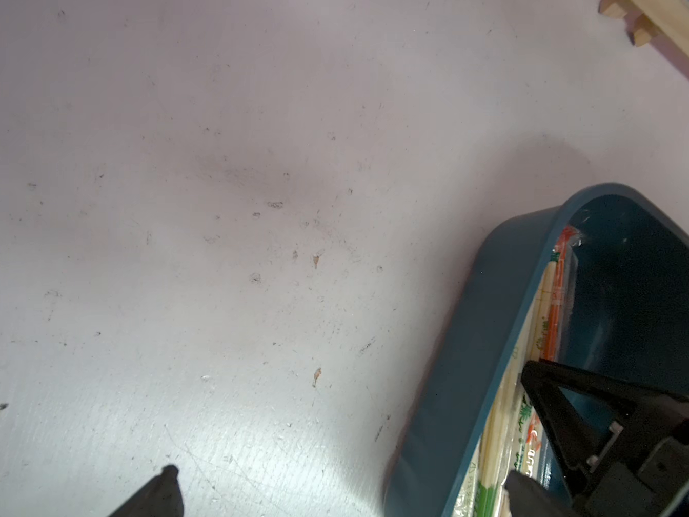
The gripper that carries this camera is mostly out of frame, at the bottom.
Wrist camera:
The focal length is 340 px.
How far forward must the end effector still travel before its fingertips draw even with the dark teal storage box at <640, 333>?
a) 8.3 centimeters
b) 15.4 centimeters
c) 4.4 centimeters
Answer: b)
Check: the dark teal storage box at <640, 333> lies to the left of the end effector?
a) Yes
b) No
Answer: b)
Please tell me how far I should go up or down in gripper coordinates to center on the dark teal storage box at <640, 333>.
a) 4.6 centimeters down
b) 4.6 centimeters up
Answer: a)
